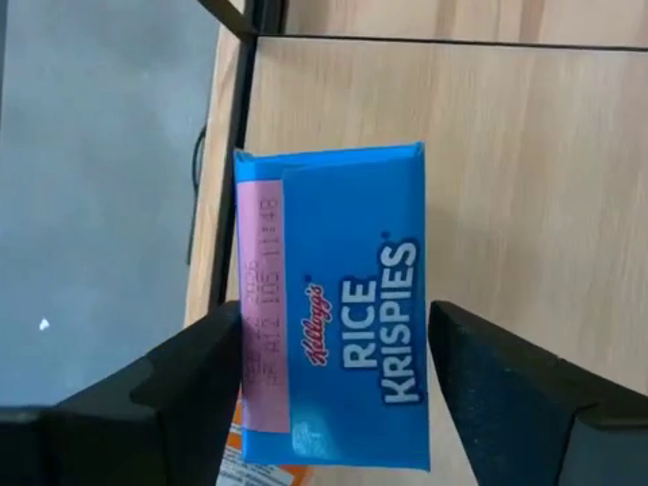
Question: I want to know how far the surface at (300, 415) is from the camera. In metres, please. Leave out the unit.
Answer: 0.095

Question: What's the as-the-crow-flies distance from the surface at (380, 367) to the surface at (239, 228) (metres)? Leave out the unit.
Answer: 0.042

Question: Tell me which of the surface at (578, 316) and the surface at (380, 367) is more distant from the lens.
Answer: surface at (578, 316)

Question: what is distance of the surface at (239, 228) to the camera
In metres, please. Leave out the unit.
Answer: 0.096

